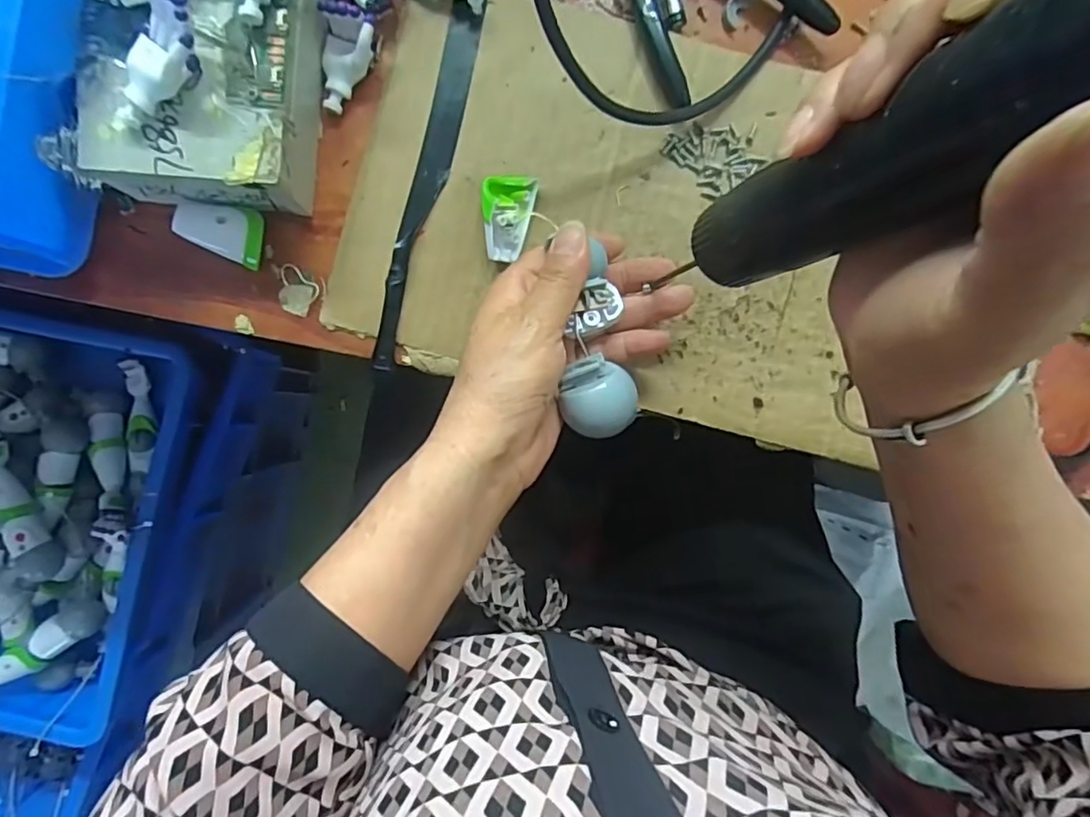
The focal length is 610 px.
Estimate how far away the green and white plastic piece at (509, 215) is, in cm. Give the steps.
Edges: (512, 175), (502, 264)
Physical size ≈ 4.5 cm
Size in the image = sqrt((512 - 502)^2 + (264 - 175)^2) = 90 px
Depth = focal length * physical size / size in the image = 610 * 4.5 / 90 = 30.5 cm
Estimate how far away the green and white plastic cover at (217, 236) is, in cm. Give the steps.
Edges: (172, 214), (263, 244)
Physical size ≈ 5.0 cm
Size in the image = sqrt((263 - 172)^2 + (244 - 214)^2) = 96 px
Depth = focal length * physical size / size in the image = 610 * 5.0 / 96 = 31.8 cm
